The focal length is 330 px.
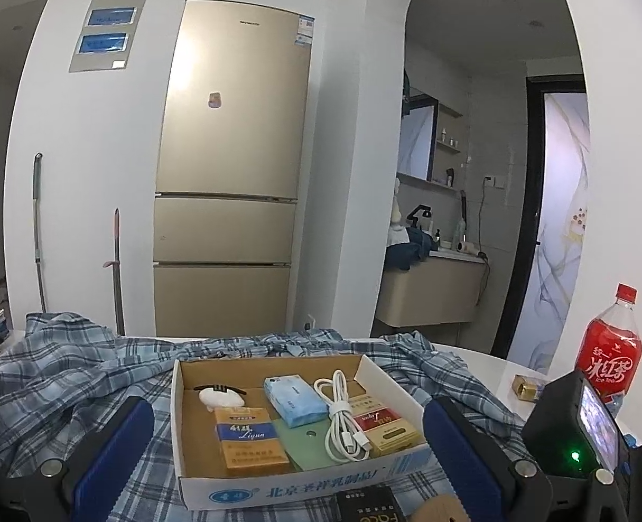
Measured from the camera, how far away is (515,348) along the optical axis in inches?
71.68

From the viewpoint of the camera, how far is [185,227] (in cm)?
108.0

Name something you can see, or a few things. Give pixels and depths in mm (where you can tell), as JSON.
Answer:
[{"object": "yellow pack", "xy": [525, 387], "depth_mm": 406}, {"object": "red iced-tea bottle", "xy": [610, 350]}, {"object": "box", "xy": [179, 423]}]

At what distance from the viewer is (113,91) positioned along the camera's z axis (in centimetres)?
123.4

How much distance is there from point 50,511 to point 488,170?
8.182 ft

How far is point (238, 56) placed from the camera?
102.0cm

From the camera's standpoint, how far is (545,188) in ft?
5.539

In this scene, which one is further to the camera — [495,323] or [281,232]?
[495,323]

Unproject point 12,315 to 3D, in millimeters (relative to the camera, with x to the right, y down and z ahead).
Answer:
(-1689, 231, 1162)

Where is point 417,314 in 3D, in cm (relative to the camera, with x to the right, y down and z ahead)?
(52.7, 28.0, 169.9)

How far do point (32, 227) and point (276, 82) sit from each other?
1380 mm

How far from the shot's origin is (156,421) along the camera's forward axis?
27.1cm

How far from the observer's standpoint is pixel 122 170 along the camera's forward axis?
1343 millimetres

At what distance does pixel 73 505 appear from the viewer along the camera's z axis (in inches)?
1.61

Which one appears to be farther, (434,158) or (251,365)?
(434,158)

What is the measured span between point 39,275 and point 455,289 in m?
2.296

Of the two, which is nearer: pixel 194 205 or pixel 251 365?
pixel 251 365

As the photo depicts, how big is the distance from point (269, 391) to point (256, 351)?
0.117 m
